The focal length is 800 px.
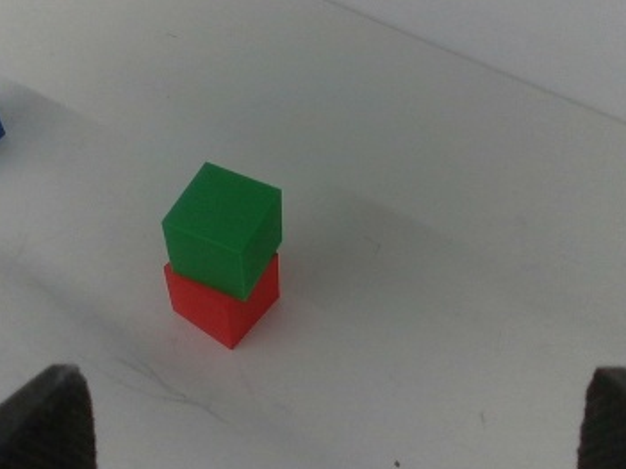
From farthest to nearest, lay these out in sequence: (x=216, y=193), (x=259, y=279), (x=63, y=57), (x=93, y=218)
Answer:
(x=63, y=57) → (x=93, y=218) → (x=259, y=279) → (x=216, y=193)

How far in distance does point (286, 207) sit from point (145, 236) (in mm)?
102

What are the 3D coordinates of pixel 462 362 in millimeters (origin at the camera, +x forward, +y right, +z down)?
(510, 93, 80)

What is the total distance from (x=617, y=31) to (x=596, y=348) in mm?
237

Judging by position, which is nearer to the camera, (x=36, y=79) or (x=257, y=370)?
(x=257, y=370)

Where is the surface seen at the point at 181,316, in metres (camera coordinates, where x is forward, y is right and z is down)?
(0.518, -0.085, 0.053)

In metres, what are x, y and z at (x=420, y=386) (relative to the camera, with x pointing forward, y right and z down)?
(0.498, 0.065, 0.092)

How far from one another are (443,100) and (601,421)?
1.834ft

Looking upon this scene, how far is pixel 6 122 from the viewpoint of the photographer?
0.61 meters

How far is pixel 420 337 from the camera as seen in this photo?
0.52 metres

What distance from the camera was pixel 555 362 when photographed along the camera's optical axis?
0.51 m

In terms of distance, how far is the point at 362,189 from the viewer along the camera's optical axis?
0.59 m

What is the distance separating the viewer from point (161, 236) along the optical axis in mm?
556

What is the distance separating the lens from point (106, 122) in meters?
0.62

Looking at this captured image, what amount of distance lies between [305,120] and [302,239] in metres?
0.12

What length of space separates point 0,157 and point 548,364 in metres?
0.41

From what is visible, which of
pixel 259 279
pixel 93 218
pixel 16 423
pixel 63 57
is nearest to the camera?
pixel 16 423

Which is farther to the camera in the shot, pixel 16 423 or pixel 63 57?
pixel 63 57

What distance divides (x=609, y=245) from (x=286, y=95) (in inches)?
10.55

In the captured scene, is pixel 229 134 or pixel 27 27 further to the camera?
pixel 27 27

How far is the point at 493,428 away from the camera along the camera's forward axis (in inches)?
19.07

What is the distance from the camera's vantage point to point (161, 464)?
461 millimetres

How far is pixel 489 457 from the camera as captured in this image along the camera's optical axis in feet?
1.55
